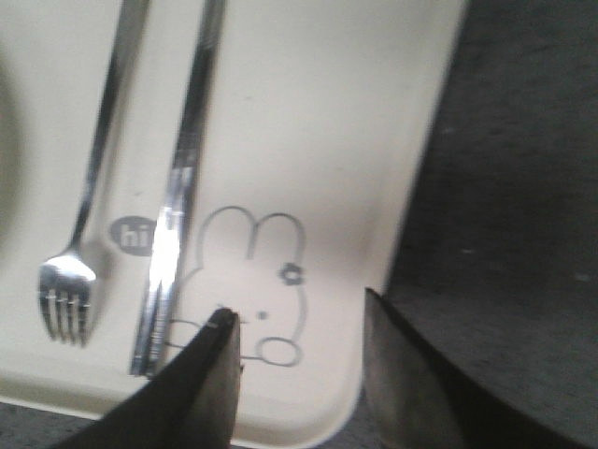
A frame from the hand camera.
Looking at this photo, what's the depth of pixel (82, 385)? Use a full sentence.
Seen from the camera, pixel (82, 385) lies at a depth of 21.9 centimetres.

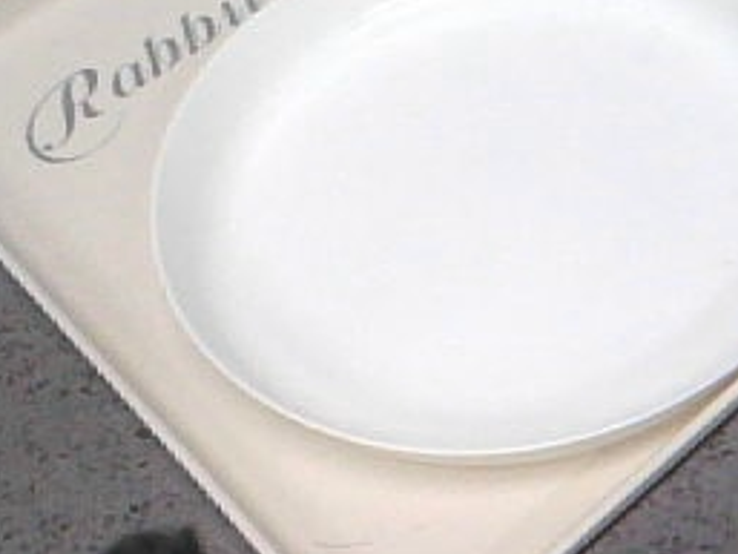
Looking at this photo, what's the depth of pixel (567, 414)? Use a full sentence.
Seen from the camera, pixel (567, 414) lies at a depth of 32.9 centimetres.

